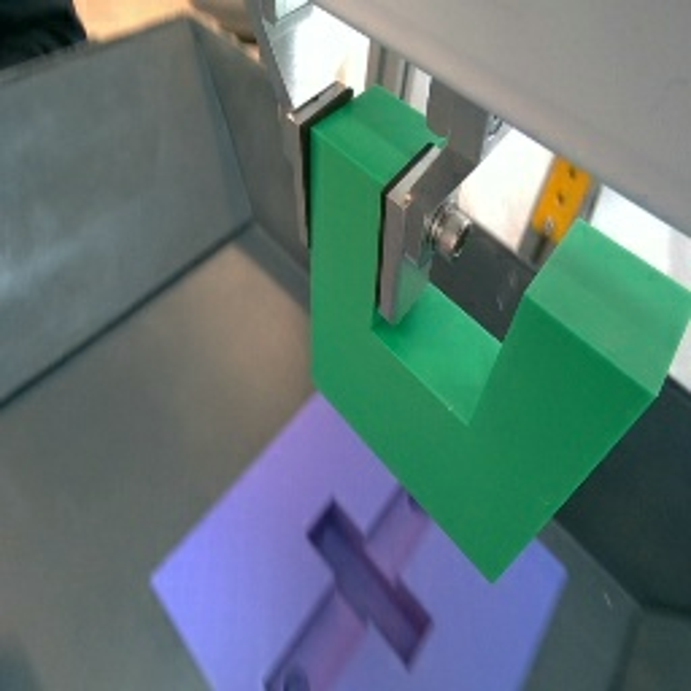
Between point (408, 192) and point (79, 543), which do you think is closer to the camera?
point (408, 192)

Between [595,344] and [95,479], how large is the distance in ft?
1.388

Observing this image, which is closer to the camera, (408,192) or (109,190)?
(408,192)

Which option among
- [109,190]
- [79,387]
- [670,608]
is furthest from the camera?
[109,190]

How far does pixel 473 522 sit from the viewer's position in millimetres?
153

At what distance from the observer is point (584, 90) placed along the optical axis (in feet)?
0.206

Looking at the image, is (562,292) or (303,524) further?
(303,524)

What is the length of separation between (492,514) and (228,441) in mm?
324

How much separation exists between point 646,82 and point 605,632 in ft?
1.389

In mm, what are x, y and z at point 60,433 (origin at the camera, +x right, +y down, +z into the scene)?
(-272, 65, 410)

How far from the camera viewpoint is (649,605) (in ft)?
1.223

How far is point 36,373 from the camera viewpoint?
1.416 ft

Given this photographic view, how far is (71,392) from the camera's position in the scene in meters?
0.431

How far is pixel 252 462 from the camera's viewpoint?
16.27 inches

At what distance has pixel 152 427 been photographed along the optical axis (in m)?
0.421

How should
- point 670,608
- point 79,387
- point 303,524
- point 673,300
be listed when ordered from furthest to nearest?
point 79,387 → point 670,608 → point 303,524 → point 673,300

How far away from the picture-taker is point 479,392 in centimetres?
13.8

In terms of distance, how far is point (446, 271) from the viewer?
0.410 metres

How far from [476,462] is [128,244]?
465 millimetres

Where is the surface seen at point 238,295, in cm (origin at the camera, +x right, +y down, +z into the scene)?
(-12.0, -4.5, 51.3)

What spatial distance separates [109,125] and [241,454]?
322 millimetres

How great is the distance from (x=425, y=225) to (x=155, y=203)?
0.472 metres

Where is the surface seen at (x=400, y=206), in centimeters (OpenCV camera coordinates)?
(1.6, -2.7, 11.0)
